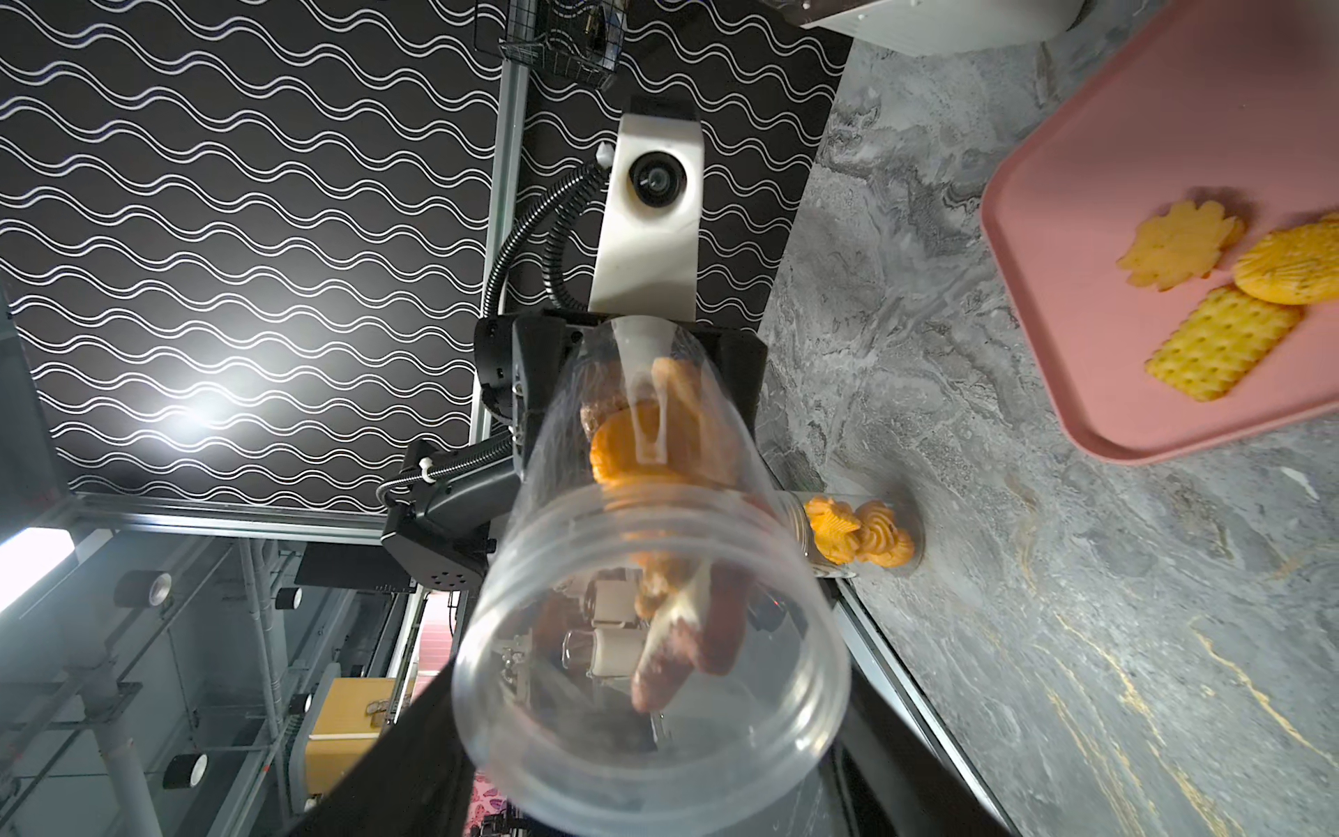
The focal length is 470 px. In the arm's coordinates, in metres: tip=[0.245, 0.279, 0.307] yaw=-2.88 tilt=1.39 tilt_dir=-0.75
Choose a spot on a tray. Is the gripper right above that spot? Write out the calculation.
Tray: at (1159, 109)
Spot straight below the gripper: right of the picture
Gap right in the picture ≈ 0.052 m (measured in the arm's xy plane; from this camera angle, the point appears left of the landing spot)
Gap up in the picture ≈ 0.268 m
Picture right, in the arm's axes = (cos(yaw), sin(yaw)) = (cos(-2.88), sin(-2.88)) = (-0.966, -0.259)
Picture up, in the arm's axes = (-sin(yaw), cos(yaw)) = (0.259, -0.966)
Move = gap right × picture right + gap up × picture up = 0.052 × (-0.966, -0.259) + 0.268 × (0.259, -0.966) = (0.019, -0.272) m
Target = tip + move = (0.245, 0.279) + (0.019, -0.272) = (0.264, 0.007) m
Distance to move = √(0.019² + (-0.272)²) = 0.273 m
Lined up (within 0.02 m)? 0.273 ≥ 0.02, so no
